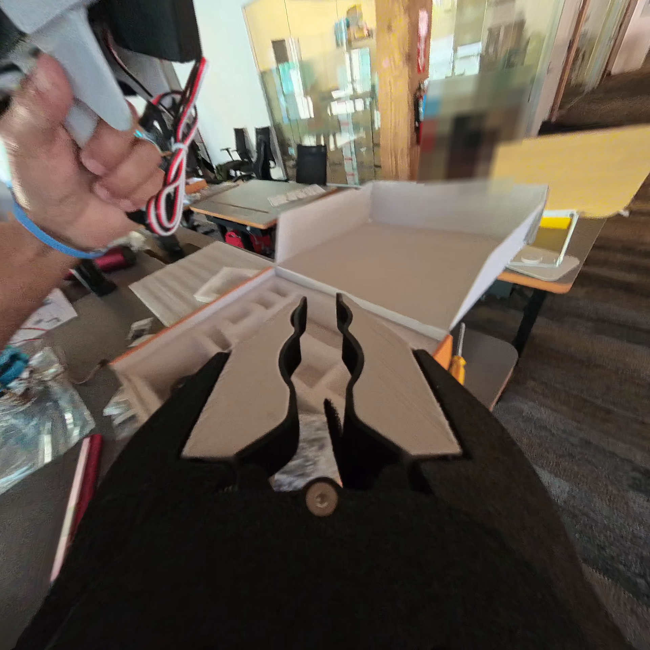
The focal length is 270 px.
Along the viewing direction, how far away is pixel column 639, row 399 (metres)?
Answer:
about 1.320m
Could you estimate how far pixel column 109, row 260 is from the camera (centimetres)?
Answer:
about 80.2cm
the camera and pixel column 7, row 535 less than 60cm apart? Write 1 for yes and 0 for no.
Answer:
1
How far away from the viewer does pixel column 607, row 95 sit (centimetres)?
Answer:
about 445.1cm
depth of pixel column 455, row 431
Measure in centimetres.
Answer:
about 6.8cm
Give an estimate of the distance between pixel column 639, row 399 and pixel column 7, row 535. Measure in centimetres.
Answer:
about 213.9cm
